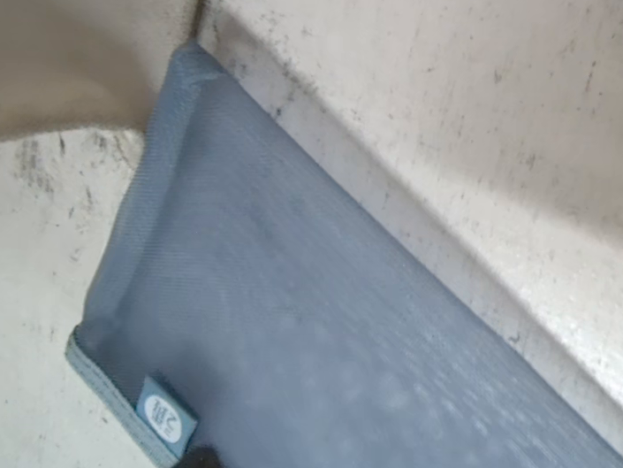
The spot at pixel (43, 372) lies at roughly 26.4 centimeters from the camera.
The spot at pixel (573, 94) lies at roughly 11.8 centimeters from the camera.
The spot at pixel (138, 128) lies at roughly 20.0 centimeters from the camera.
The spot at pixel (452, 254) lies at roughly 14.6 centimeters from the camera.
